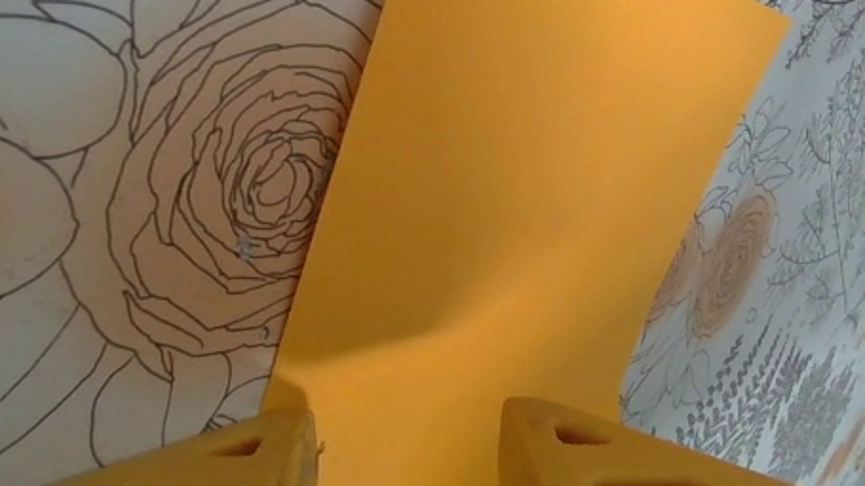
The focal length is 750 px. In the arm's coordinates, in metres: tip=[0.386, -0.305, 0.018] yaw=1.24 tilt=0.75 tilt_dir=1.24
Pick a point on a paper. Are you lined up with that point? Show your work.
Paper: pixel (552, 141)
Where the gripper would land if lowered straight down: (365, 407)
Error right in the image ≈ 0.032 m
Error up in the image ≈ 0.029 m
Image right, in the arm's axes = (cos(yaw), sin(yaw)) = (cos(1.24), sin(1.24)) = (0.325, 0.946)
Image up, in the arm's axes = (-sin(yaw), cos(yaw)) = (-0.946, 0.325)
Move = error right · image right + error up · image up = 0.032 · (0.325, 0.946) + 0.029 · (-0.946, 0.325) = (-0.017, 0.040) m
Goal = tip + move = (0.386, -0.305) + (-0.017, 0.040) = (0.369, -0.265) m
Distance to move = √((-0.017)² + 0.040²) = 0.043 m
Lined up (within 0.02 m)? 0.043 ≥ 0.02, so no
